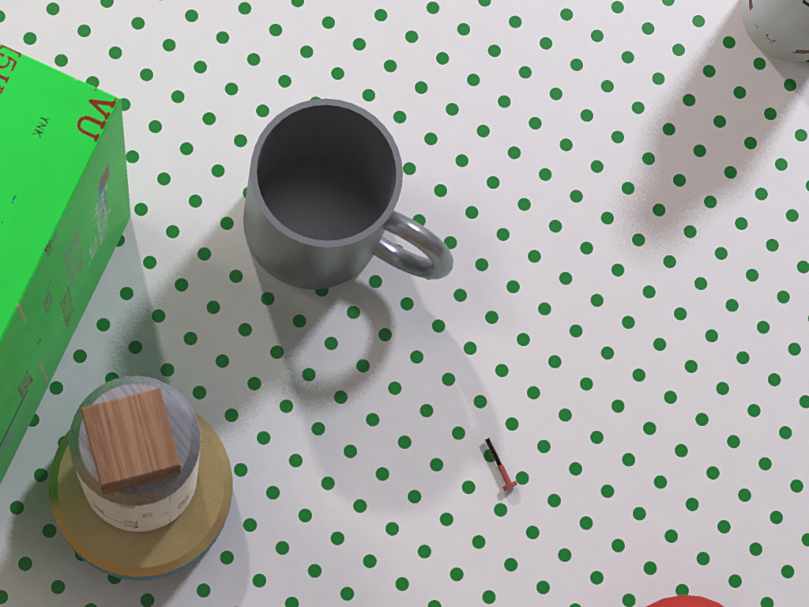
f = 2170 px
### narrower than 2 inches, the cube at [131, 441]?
Yes

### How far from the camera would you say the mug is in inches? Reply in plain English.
Roughly 42.3 inches from the viewpoint.

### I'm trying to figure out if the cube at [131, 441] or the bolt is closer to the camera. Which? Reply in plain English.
Should be the cube.

